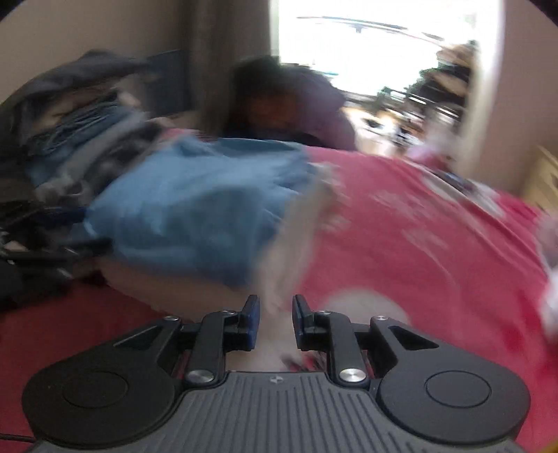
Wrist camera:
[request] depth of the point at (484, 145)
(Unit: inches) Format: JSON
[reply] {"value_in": 40.0}
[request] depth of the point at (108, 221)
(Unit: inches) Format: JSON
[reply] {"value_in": 8.2}
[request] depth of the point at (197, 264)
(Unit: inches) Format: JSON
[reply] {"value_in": 6.7}
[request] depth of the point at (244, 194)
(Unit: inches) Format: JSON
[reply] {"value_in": 7.4}
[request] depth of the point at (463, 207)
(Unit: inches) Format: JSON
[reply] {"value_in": 15.1}
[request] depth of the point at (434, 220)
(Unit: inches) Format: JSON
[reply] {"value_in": 14.1}
